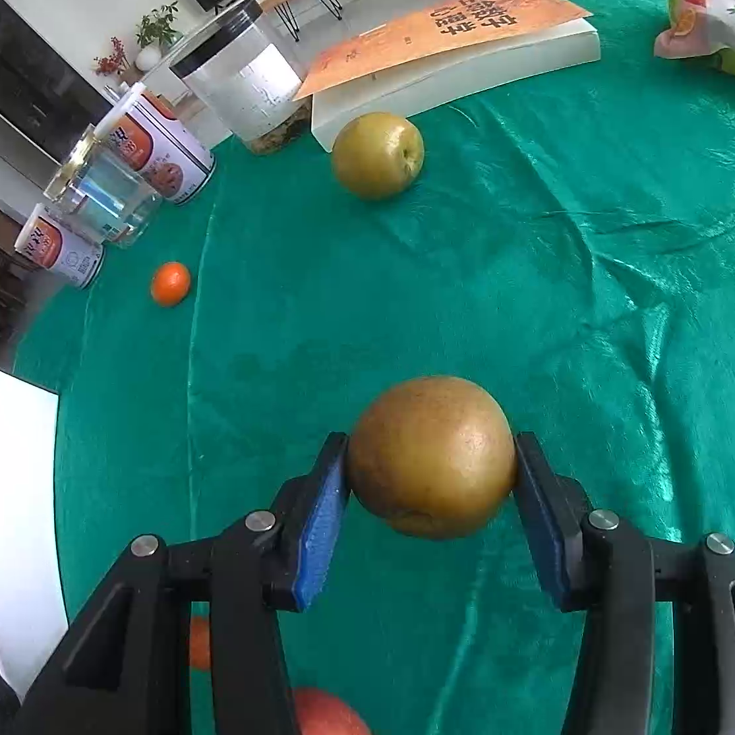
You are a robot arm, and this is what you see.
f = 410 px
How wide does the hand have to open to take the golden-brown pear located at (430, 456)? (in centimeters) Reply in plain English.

In reality, the golden-brown pear located at (430, 456) is 4.5 centimeters wide.

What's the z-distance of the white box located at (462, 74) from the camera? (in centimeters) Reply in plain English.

From the lens, the white box located at (462, 74) is about 22.0 centimeters away.

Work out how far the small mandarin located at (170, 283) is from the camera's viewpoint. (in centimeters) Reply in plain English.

In camera coordinates, the small mandarin located at (170, 283) has a depth of 24.4 centimeters.

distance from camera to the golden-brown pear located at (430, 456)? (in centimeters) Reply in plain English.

The golden-brown pear located at (430, 456) sits 9.3 centimeters from the camera.

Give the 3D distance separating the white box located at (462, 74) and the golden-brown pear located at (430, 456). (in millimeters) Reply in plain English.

The distance of the white box located at (462, 74) from the golden-brown pear located at (430, 456) is about 235 millimeters.

